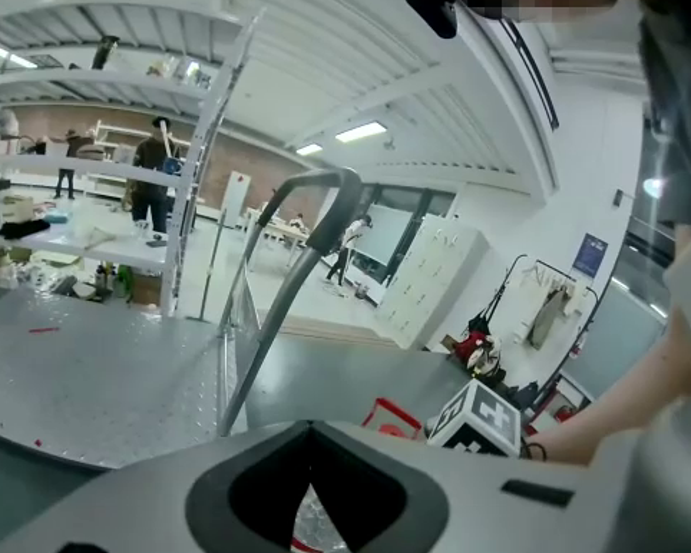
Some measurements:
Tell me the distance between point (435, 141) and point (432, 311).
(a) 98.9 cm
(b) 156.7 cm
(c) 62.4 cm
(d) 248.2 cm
d
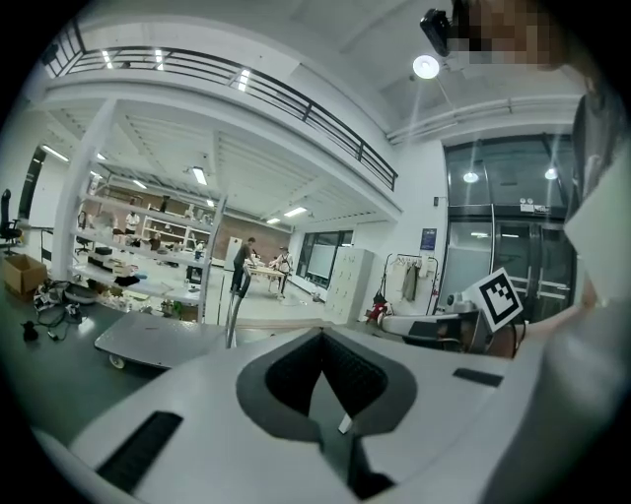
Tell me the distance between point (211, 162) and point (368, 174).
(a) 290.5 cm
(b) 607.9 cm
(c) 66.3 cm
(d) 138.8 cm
a
